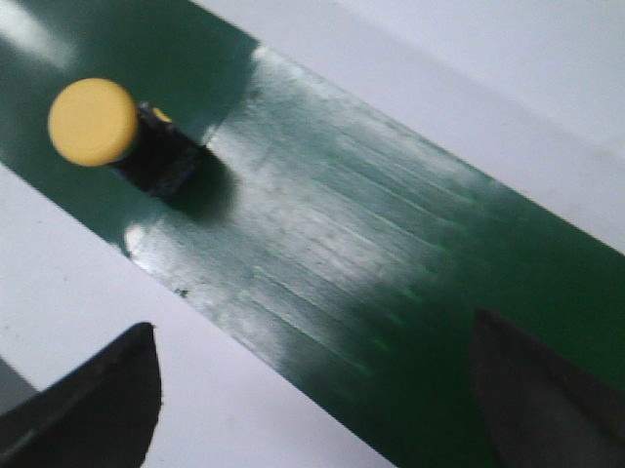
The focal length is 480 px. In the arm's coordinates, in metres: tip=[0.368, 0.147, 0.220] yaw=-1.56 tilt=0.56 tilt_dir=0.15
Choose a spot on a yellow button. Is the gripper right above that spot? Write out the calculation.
Yellow button: at (92, 119)
Going straight down, the gripper lands at: (343, 334)
Offset right in the picture ≈ -0.083 m
Offset up in the picture ≈ 0.081 m
Picture right, in the arm's axes = (cos(yaw), sin(yaw)) = (cos(-1.56), sin(-1.56)) = (0.011, -1.000)
Picture up, in the arm's axes = (-sin(yaw), cos(yaw)) = (1.000, 0.011)
Move = offset right · picture right + offset up · picture up = -0.083 · (0.011, -1.000) + 0.081 · (1.000, 0.011) = (0.080, 0.084) m
Target = tip + move = (0.368, 0.147) + (0.080, 0.084) = (0.448, 0.231) m
Distance to move = √(0.080² + 0.084²) = 0.116 m
Lined up (within 0.02 m)? 0.116 ≥ 0.02, so no
